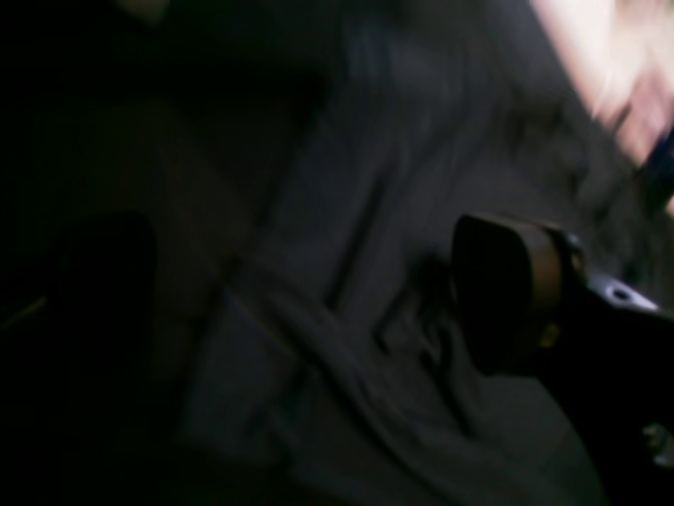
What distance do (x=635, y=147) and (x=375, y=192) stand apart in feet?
1.513

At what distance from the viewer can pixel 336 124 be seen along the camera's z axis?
0.290m

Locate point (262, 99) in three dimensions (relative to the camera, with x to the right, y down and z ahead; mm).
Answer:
(-51, -106, 261)

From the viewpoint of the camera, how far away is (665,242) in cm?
56.5

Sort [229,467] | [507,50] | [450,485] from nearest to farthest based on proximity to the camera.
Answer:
[229,467]
[450,485]
[507,50]

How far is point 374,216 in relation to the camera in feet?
0.979

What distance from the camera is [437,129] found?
1.135 feet

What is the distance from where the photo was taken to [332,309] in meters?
0.269

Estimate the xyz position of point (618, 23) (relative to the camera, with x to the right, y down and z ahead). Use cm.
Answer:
(40.5, -33.0, 57.2)

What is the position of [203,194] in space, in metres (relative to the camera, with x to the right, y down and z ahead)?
(-0.082, -0.036, 0.231)

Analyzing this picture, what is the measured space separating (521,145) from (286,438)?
361 mm

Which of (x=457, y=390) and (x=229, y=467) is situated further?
(x=457, y=390)

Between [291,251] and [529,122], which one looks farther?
[529,122]

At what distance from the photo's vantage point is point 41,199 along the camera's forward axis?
0.187m

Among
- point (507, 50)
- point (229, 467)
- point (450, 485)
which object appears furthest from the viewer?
point (507, 50)

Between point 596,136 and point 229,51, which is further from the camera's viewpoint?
point 596,136

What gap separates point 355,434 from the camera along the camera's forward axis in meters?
0.265

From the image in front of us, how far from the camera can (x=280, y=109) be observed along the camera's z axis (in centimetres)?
26.7

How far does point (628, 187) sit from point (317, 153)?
18.37 inches

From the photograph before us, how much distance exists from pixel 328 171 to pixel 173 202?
0.113 m

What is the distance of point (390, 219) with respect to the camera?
0.307 m

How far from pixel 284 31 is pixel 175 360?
23.9cm

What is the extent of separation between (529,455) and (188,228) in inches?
13.96
